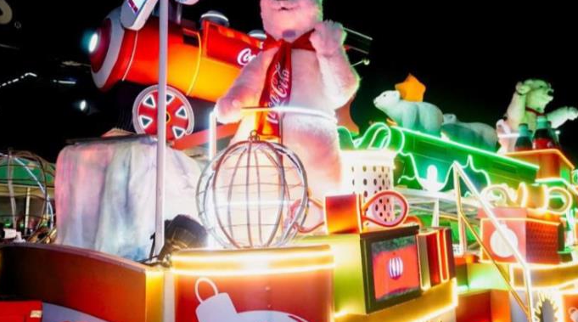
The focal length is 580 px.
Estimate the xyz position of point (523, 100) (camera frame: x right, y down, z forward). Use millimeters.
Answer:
(4294, -1111, 10877)

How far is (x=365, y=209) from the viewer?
422cm

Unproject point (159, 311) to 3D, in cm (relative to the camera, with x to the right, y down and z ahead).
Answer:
(-74, 86, 332)

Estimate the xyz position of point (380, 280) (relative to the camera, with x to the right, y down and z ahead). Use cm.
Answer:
(62, 82, 403)

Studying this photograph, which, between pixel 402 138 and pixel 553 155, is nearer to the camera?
pixel 402 138

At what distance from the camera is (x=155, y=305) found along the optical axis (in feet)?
10.8

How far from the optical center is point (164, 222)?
407cm

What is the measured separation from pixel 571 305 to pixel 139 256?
16.1 ft

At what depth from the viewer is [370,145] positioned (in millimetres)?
6724

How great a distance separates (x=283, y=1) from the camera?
5642mm

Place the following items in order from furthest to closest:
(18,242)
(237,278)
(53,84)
1. (53,84)
2. (18,242)
3. (237,278)

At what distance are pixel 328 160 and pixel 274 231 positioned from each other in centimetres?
205

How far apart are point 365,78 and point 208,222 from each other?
954 centimetres

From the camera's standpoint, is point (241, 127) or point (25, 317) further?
point (241, 127)

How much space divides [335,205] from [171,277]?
52.6 inches

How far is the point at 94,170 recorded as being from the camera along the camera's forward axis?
4329 mm

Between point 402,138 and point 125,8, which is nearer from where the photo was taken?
point 125,8

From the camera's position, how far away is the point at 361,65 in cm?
1185

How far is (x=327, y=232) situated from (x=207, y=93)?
3.90m

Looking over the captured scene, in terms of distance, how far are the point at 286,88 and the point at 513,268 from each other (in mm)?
2992

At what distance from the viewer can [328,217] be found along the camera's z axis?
13.7ft

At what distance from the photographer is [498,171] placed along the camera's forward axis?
27.9 feet

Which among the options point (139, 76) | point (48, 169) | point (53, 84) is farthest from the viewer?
point (53, 84)
